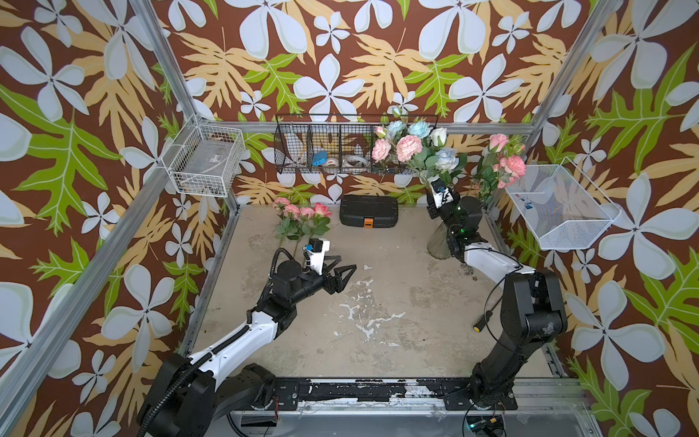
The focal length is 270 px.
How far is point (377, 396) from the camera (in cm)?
76.4
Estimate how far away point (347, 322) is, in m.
0.895
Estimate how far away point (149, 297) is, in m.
0.732
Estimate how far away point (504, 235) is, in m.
1.171
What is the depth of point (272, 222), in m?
1.160
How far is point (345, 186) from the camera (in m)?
1.187
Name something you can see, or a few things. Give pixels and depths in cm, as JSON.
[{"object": "black base rail", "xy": [284, 394], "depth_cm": 75.4}, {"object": "tape roll in basket", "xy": [354, 160], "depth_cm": 100.1}, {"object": "black yellow screwdriver", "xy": [477, 326], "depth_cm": 85.9}, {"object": "blue object in basket", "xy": [320, 157], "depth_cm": 97.7}, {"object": "white wire basket", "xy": [204, 161], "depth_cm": 86.5}, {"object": "black tool case orange latch", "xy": [368, 211], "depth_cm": 115.0}]
